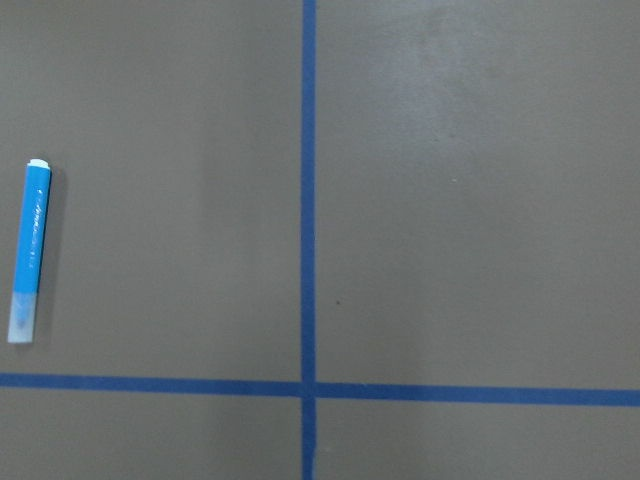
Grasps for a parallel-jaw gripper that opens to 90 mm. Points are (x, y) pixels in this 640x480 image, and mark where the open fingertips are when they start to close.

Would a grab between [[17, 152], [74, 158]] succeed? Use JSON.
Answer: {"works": false, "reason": "slips"}

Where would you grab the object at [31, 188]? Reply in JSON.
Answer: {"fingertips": [[12, 231], [55, 233]]}

